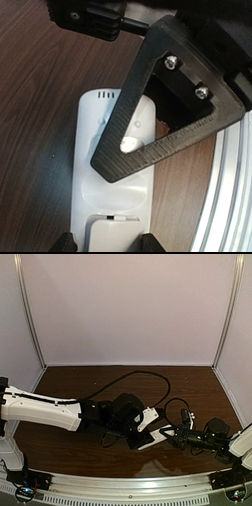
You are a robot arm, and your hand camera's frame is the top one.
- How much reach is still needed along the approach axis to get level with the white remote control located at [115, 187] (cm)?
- 1.4 cm
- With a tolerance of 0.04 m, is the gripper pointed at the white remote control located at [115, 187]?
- yep
